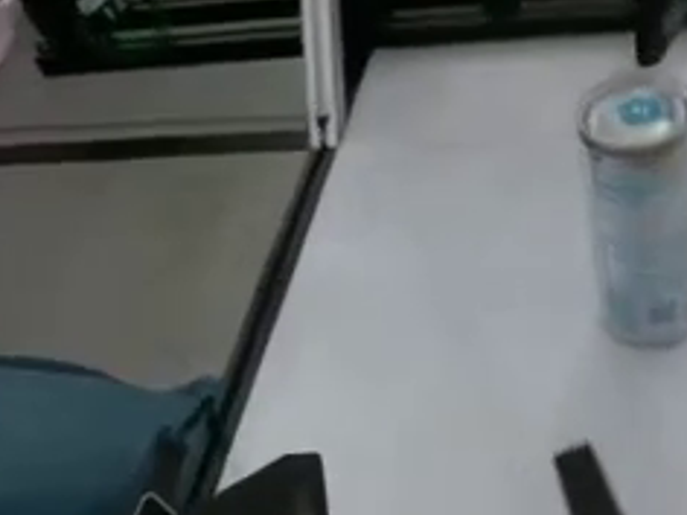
Q: Work out how far point column 117, row 135 is from the camera's viewpoint. In mm, please. Answer in JSON.
A: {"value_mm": 2368}
Q: nearer the camera? point column 353, row 266 or point column 202, row 170
Answer in JSON.
A: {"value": "point column 353, row 266"}
Q: I'm trying to tell which is farther from the camera, point column 545, row 446 or point column 484, row 117. Answer in JSON.
A: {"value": "point column 484, row 117"}
